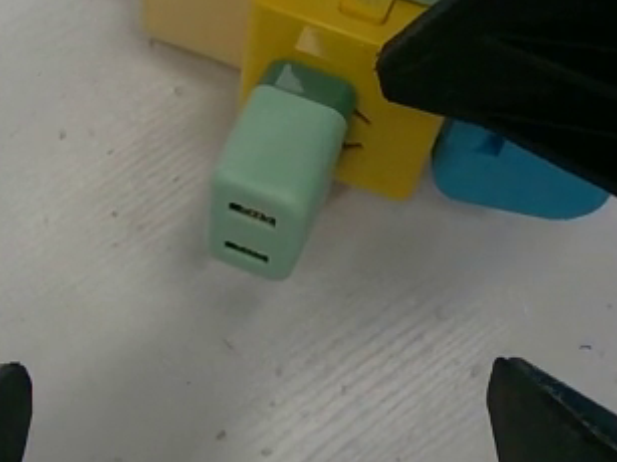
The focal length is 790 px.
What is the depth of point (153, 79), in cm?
26.6
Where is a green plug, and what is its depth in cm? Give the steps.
Position in the image: (276, 181)
Endpoints: (237, 265), (304, 97)
Size in the image = √((304 − 237)² + (265 − 97)²) = 181 px
Real size ≈ 4.7 cm
Distance = focal length × real size ÷ size in the image = 790 × 4.7 ÷ 181 = 20.5 cm
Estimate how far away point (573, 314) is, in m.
0.297
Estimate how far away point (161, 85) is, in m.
0.267
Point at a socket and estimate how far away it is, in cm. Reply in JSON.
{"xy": [312, 37], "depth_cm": 20.2}
